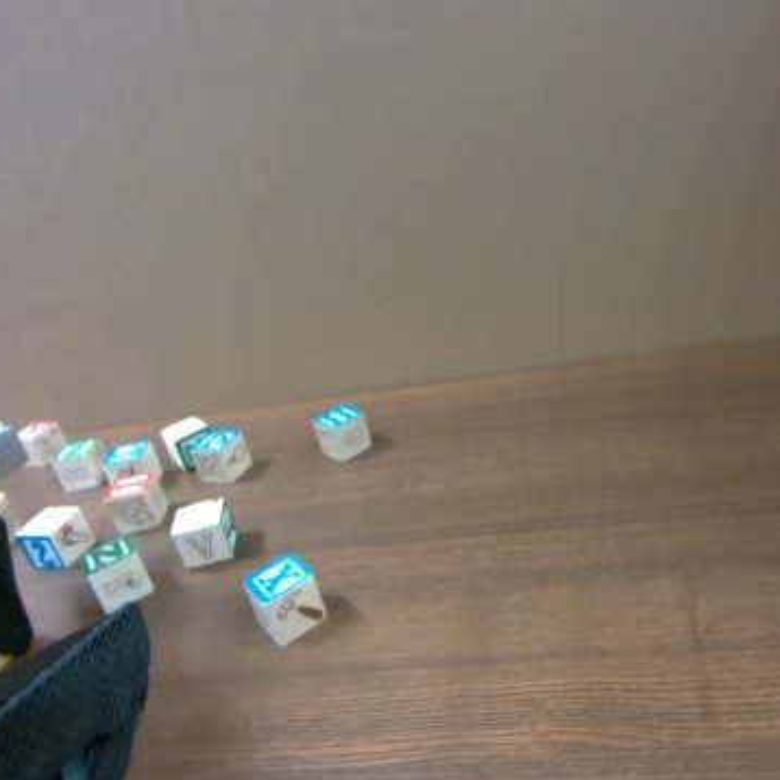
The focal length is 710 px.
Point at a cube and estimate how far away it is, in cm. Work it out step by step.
Pixel: (282, 587)
Edge pixels: (269, 564), (303, 632)
Apparent span = √((303 - 269)² + (632 - 564)²) = 76 px
Real span ≈ 4.0 cm
Distance from the camera = focal length · real span / apparent span = 710 · 4.0 / 76 = 37.4 cm
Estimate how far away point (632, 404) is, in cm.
54.3
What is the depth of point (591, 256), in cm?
59.2
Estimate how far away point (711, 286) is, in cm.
60.0
